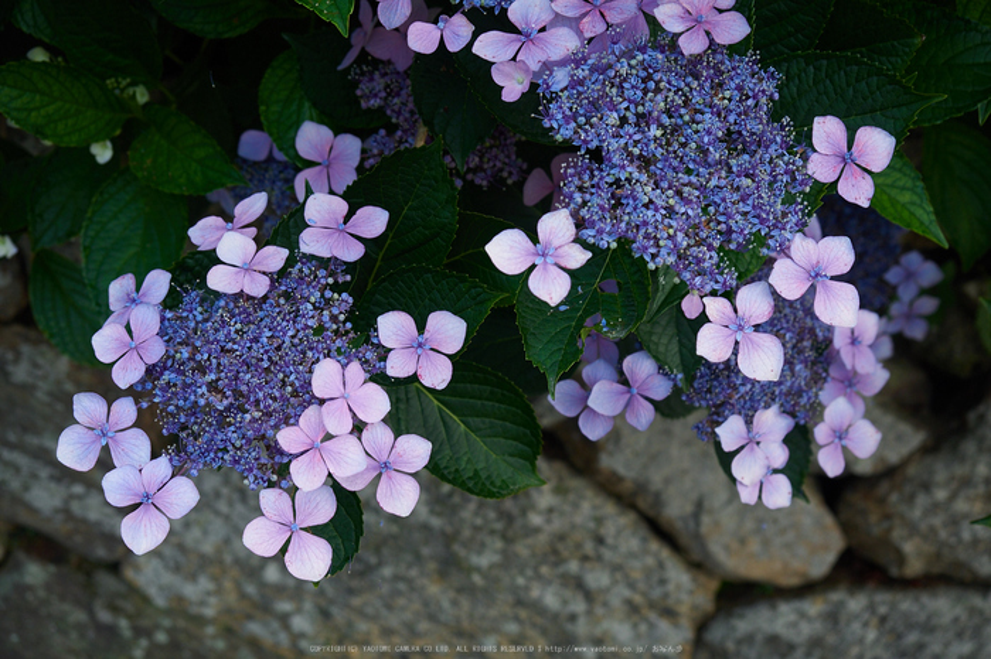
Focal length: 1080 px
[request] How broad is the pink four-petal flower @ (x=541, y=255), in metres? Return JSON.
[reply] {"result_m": 0.033}
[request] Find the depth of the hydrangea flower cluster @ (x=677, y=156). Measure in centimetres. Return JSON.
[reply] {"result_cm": 34.9}
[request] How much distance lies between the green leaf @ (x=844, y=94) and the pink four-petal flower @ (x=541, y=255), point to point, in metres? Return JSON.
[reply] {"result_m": 0.128}
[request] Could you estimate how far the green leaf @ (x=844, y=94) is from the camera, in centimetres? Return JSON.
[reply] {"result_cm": 38.1}
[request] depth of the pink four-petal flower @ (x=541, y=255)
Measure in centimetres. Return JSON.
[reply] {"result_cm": 34.7}
